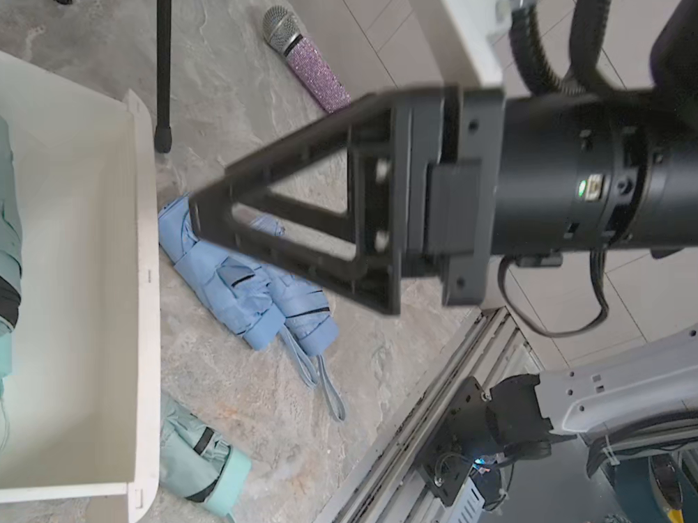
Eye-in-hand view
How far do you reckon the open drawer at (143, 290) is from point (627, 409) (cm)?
46.3 cm
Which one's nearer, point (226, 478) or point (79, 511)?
point (79, 511)
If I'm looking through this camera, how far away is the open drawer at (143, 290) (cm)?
27.5 cm
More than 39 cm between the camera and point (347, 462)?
yes
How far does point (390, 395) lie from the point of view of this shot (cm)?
59.2 cm
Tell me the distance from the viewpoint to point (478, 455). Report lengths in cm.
60.4 cm
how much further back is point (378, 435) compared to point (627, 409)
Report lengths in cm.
7.2 cm
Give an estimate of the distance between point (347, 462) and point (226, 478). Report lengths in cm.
17.1 cm
